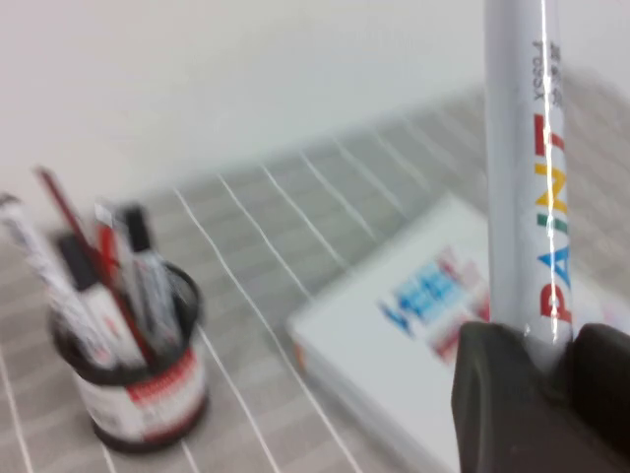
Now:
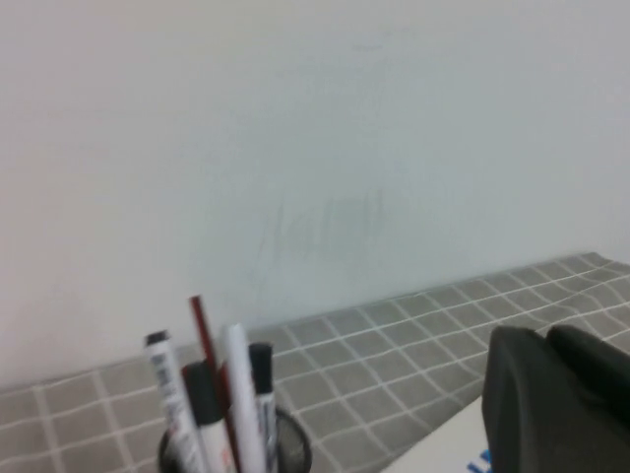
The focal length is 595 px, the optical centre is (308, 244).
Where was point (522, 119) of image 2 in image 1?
out of view
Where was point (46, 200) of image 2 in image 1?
out of view
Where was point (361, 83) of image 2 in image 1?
out of view
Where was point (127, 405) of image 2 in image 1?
hidden
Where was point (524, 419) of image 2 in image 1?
on the gripper
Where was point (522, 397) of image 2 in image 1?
on the gripper
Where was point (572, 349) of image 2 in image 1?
on the gripper
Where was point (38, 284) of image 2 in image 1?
out of view
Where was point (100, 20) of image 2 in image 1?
out of view
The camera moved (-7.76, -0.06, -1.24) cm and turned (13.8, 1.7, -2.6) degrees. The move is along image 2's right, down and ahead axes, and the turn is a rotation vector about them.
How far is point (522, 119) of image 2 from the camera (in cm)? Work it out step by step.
Match in image 1: out of view, so can't triangulate
Depth ≈ 65.2 cm
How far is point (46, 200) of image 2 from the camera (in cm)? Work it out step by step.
Match in image 1: out of view, so can't triangulate
Depth ≈ 45.3 cm
